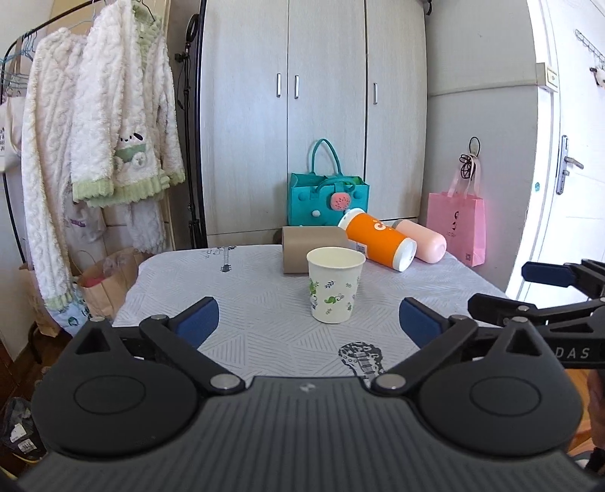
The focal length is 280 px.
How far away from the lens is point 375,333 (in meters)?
0.317

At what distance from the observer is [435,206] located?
1120mm

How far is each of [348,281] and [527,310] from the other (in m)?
0.212

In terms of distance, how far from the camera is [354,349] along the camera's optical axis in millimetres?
290

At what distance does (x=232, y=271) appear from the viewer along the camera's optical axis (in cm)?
44.6

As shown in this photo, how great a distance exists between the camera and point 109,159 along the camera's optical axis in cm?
54.0

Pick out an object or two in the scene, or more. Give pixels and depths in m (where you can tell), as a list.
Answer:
- teal bag (327, 199): 0.974 m
- tan cup (311, 245)
- wardrobe (314, 114): 1.060 m
- pink bottle (424, 240): 0.487 m
- orange tumbler (378, 240): 0.471 m
- grey patterned tablecloth (246, 295): 0.387 m

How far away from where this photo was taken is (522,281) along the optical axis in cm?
81.5

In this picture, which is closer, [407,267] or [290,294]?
[290,294]

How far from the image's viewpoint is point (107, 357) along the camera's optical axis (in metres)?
0.058

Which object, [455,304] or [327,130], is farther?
[327,130]

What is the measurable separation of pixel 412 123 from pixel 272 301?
116.2 centimetres

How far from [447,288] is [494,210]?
679 mm

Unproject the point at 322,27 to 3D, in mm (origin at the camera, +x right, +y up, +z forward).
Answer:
(72, 847, 935)

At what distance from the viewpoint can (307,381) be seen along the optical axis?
60 millimetres

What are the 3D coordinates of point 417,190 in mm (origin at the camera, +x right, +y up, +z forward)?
(562, 215, 1323)

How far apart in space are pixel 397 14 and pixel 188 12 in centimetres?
99.6

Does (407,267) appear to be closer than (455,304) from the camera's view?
No
